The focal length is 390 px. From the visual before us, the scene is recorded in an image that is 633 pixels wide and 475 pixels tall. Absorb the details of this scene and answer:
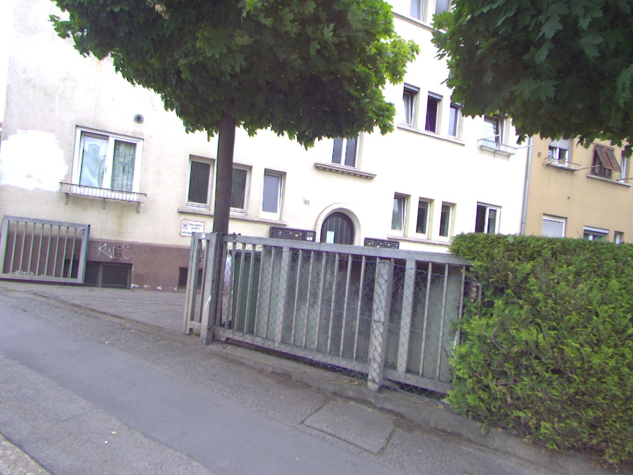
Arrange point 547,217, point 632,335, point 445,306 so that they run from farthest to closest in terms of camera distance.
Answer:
point 547,217
point 445,306
point 632,335

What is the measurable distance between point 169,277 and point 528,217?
37.4 ft

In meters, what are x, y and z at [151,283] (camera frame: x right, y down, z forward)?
(-3.46, 0.93, 8.18)

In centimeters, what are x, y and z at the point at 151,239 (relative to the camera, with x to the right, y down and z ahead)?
(-348, 5, 824)

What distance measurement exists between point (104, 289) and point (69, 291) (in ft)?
2.34

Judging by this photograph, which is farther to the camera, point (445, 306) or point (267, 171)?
point (267, 171)

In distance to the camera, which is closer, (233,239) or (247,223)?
(233,239)

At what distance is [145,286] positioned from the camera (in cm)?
812

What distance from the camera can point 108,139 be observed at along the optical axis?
26.3ft

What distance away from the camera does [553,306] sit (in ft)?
8.72

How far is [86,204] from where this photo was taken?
775cm

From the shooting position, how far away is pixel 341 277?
3853mm

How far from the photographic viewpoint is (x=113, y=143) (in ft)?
26.2

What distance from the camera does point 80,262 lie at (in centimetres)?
774

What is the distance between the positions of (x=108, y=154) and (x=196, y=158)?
1.74 m

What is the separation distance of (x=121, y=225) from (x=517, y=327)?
24.9 ft

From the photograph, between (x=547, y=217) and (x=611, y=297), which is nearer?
(x=611, y=297)

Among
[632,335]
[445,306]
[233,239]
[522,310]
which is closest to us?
[632,335]

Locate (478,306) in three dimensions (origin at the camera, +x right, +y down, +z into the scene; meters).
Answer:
(1.30, 0.53, 3.11)

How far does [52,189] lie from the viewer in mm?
7500

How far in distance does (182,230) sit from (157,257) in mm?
762

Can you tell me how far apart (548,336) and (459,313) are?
29.2 inches

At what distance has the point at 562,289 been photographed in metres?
2.64
